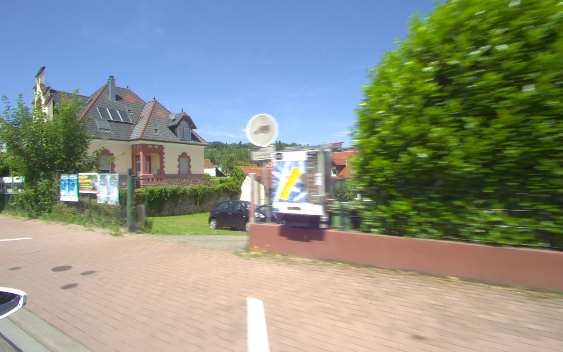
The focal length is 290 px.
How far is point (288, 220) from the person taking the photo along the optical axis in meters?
4.93

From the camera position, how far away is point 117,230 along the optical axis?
7.91 metres

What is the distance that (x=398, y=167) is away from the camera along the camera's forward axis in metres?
4.26

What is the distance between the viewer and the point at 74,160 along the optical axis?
12894 millimetres

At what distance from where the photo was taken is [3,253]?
5.95m

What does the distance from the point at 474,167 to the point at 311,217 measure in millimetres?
2372

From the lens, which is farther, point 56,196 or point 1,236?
point 56,196

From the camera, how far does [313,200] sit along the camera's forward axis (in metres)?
4.59

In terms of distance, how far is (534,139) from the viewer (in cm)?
333

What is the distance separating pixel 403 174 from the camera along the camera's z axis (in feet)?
13.7

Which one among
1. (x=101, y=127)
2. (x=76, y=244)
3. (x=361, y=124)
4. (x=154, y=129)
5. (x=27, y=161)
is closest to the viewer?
(x=361, y=124)

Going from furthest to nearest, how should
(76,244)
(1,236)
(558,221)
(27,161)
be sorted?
(27,161) → (1,236) → (76,244) → (558,221)

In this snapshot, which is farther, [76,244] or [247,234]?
[247,234]

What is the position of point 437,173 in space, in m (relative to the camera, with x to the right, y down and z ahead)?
(2.13, -0.10, 3.92)

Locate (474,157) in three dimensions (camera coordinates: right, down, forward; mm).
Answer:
(2520, -300, 3758)

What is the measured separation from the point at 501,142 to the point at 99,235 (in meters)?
8.50

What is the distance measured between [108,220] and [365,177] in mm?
7706

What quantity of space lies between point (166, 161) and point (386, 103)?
33.2 meters

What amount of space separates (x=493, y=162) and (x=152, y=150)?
33.7 meters

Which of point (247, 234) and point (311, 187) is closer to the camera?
point (311, 187)

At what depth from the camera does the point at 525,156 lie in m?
3.39

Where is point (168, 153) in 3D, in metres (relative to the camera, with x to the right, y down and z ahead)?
(-13.39, -3.17, 34.09)

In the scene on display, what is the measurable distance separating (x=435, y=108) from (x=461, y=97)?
34cm
